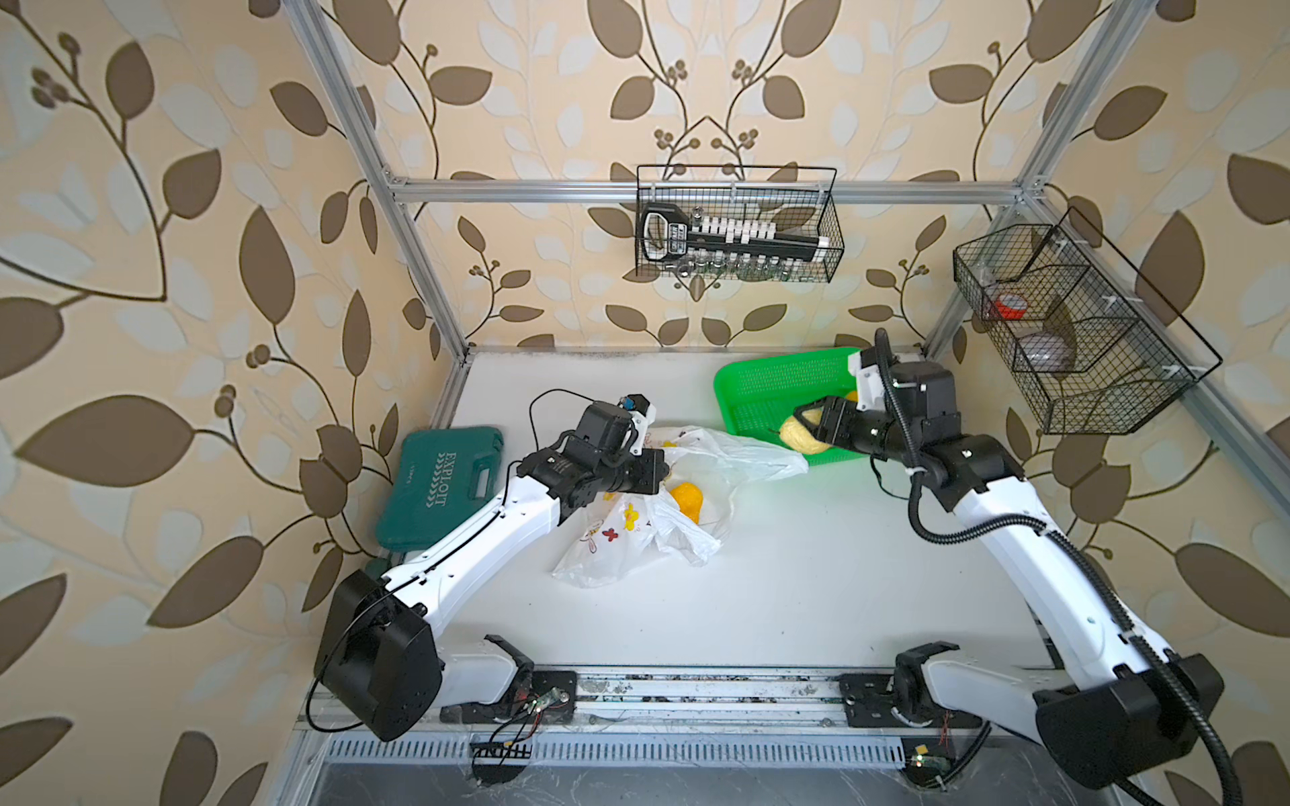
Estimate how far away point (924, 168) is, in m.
0.924
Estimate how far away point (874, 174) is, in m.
0.929
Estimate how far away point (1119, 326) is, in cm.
72.0
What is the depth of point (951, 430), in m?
0.566
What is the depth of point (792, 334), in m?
1.238
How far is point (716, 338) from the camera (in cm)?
125.3
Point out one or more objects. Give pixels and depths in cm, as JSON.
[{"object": "black white tool set", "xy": [670, 232], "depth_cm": 85.5}, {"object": "red tape roll", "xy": [1010, 306], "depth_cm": 82.8}]
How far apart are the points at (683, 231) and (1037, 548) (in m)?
0.658
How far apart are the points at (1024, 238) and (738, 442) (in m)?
0.680
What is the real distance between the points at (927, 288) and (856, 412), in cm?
62.2
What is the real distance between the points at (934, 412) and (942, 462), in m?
0.063
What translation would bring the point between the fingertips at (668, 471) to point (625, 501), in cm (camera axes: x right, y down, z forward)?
-7.0, 4.6, -1.4
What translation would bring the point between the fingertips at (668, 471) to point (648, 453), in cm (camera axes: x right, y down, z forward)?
-3.0, -4.1, -9.5
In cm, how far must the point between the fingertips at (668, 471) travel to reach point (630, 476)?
12.9
